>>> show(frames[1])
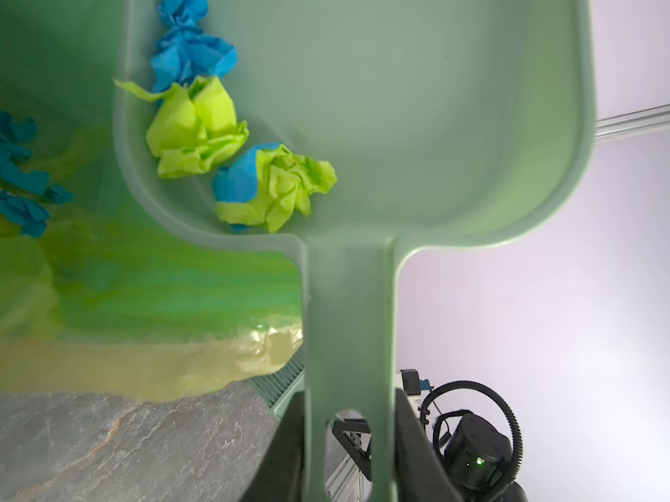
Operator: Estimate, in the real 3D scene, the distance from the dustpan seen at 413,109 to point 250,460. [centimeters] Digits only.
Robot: 51.7
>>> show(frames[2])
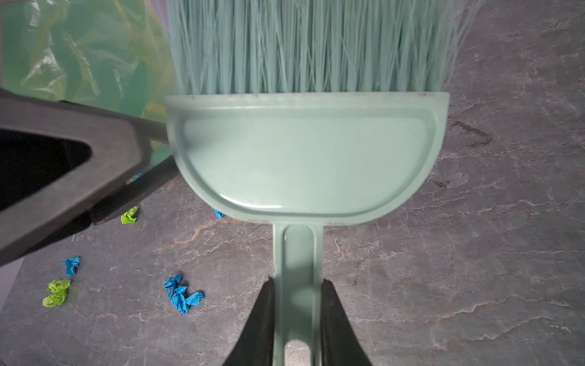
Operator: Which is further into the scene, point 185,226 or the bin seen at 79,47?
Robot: point 185,226
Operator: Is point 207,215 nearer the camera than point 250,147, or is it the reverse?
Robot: point 250,147
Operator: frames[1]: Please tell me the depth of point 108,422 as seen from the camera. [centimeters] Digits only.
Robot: 28.6
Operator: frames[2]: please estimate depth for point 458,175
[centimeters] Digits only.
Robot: 23.0
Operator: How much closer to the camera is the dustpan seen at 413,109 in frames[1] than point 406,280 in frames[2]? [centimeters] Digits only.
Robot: 11.3
